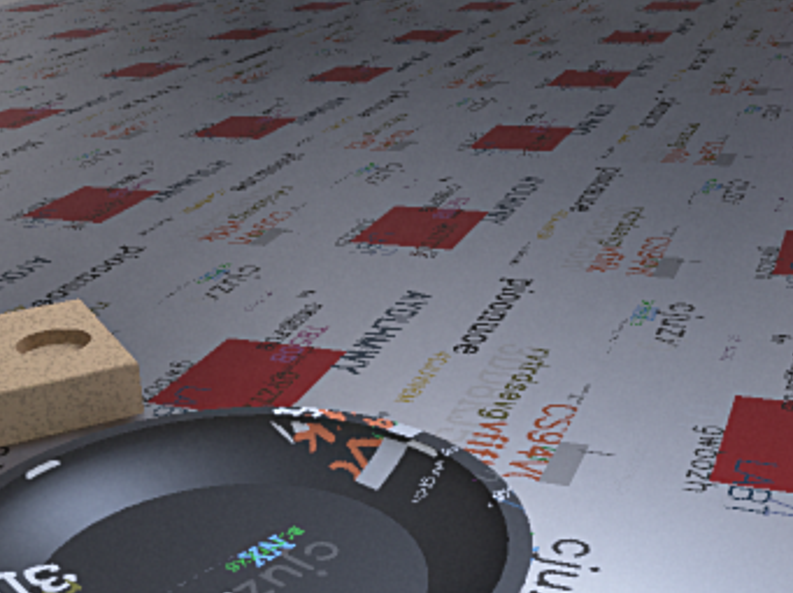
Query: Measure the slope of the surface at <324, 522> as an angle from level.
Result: around 0°
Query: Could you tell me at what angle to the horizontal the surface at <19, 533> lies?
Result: around 29°
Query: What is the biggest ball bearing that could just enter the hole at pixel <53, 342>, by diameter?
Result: around 2.3 centimetres
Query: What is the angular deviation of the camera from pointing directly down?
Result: around 70°
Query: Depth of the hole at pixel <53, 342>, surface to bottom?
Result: around 0.5 centimetres
